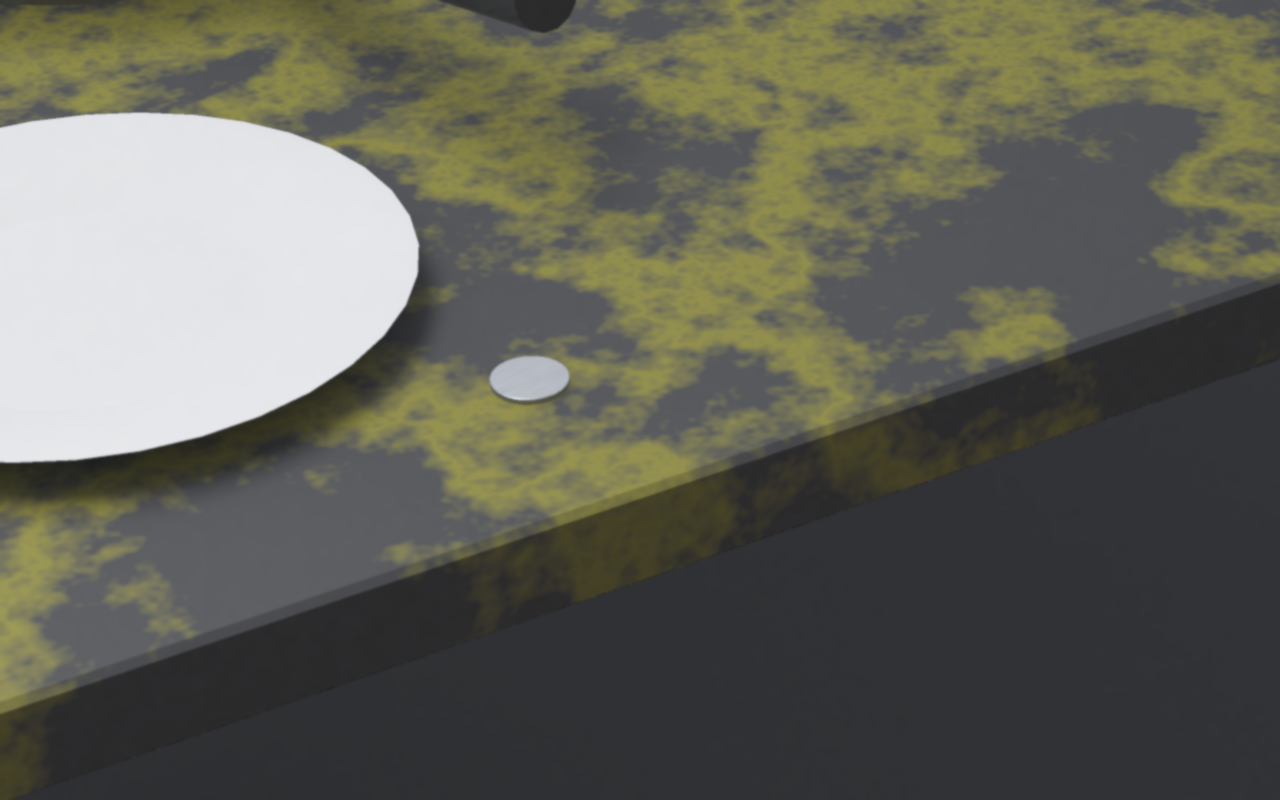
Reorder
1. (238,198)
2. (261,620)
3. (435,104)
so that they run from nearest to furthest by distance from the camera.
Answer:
(261,620)
(238,198)
(435,104)

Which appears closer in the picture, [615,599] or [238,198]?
[238,198]

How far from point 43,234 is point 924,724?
1304 mm

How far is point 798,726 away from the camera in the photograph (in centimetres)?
222.7

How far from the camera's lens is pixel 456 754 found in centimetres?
221.3

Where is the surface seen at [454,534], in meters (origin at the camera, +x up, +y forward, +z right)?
(-0.034, 0.873, -0.048)

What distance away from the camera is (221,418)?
0.895 m

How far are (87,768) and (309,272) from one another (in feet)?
0.611

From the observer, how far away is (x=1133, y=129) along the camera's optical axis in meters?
1.044

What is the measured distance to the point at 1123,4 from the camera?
1.115 meters

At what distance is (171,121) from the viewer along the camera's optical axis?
1.034 m

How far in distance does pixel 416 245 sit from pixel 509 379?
0.196 ft

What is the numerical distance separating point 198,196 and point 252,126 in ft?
0.107

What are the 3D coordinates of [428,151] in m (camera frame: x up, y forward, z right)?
(0.076, 1.044, -0.065)

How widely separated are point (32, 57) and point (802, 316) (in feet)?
0.975

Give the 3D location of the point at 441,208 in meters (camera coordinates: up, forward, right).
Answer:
(0.057, 1.015, -0.059)

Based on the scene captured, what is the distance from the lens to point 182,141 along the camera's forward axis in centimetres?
102.7

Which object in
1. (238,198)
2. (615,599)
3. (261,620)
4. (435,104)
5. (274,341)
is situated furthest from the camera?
(615,599)

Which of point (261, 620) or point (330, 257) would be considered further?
point (330, 257)

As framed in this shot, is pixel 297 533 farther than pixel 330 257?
No

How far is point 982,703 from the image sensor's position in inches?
88.28

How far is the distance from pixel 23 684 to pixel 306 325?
157 mm

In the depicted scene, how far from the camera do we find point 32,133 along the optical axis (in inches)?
40.59
